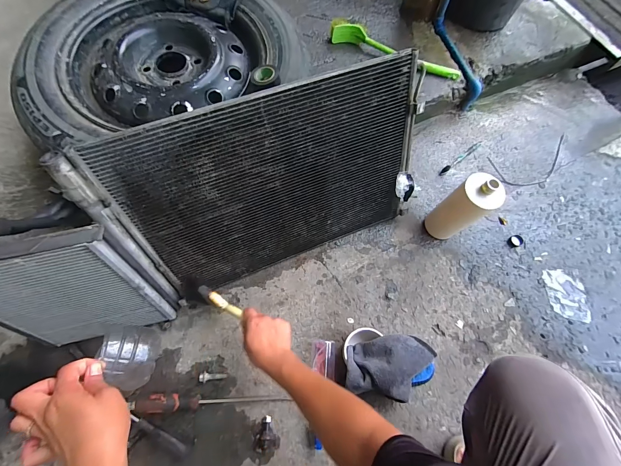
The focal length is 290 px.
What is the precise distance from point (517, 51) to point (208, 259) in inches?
41.62

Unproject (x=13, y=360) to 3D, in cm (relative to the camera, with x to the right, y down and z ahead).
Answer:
(-61.3, 26.2, 59.7)

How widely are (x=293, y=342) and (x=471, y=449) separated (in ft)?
1.209

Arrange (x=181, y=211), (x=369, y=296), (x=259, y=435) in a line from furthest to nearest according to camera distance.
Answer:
1. (x=369, y=296)
2. (x=259, y=435)
3. (x=181, y=211)

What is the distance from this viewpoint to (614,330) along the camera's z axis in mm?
668

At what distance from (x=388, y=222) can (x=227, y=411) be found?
21.85 inches

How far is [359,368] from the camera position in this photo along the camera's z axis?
0.552 m

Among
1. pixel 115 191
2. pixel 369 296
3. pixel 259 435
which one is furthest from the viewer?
pixel 369 296

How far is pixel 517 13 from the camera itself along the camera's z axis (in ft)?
3.036

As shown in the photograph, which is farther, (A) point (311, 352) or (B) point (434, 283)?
(B) point (434, 283)

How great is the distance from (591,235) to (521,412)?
0.693 m

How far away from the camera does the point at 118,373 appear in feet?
1.132

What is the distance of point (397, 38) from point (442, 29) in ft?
0.445

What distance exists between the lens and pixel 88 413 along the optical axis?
0.913ft

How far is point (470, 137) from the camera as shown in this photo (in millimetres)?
860

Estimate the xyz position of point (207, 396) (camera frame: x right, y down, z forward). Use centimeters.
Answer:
(-20.7, 32.7, 58.2)

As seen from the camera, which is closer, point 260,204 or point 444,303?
point 260,204

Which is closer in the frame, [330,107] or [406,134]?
[330,107]

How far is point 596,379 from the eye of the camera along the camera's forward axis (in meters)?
0.631

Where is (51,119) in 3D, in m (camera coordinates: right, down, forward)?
(-0.437, -0.192, 0.488)

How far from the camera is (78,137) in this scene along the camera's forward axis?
47.6 cm

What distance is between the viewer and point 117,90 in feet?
1.768

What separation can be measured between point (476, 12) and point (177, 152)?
967 mm
